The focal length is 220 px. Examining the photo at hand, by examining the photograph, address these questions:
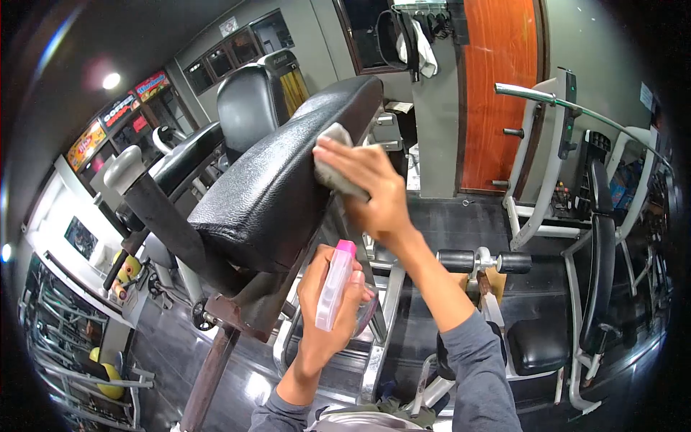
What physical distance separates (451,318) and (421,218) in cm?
179.6

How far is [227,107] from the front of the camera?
0.527m

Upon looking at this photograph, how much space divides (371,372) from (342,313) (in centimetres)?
105.3

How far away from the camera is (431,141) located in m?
1.439

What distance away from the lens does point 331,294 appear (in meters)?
0.195

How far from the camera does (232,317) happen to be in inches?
7.32

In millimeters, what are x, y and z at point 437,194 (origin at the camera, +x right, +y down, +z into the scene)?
(841, -295, 1847)

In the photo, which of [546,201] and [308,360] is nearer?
[308,360]

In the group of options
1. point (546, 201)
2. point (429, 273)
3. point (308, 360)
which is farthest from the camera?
point (546, 201)

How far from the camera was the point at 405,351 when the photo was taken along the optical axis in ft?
3.976

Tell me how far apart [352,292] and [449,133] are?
1581 mm

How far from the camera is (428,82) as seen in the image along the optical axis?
1.093m

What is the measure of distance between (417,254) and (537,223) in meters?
1.335

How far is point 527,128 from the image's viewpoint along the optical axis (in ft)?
3.148

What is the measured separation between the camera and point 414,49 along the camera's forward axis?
0.866 metres

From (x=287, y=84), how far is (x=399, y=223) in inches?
78.55

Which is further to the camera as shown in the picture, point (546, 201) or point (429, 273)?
point (546, 201)

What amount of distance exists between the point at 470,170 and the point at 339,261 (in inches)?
71.52

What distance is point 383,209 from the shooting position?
0.778 feet

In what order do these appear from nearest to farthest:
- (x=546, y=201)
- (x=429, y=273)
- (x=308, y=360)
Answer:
(x=308, y=360), (x=429, y=273), (x=546, y=201)

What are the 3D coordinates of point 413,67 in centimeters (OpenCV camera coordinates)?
(39.8, -90.4, 96.5)

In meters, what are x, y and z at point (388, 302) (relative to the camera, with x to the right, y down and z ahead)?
(0.276, 0.460, 1.280)
